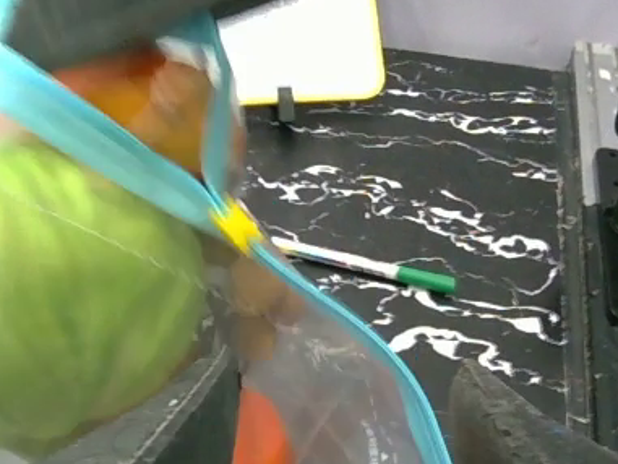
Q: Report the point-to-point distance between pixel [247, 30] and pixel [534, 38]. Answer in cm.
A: 30.9
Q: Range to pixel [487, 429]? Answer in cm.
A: 11.0
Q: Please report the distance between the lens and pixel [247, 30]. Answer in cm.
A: 61.6
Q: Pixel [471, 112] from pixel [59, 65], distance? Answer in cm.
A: 51.5
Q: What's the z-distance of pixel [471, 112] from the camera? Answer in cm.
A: 64.6
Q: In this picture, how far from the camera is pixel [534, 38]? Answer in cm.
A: 73.1
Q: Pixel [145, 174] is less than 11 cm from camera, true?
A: No.
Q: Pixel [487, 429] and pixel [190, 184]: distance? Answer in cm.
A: 10.1
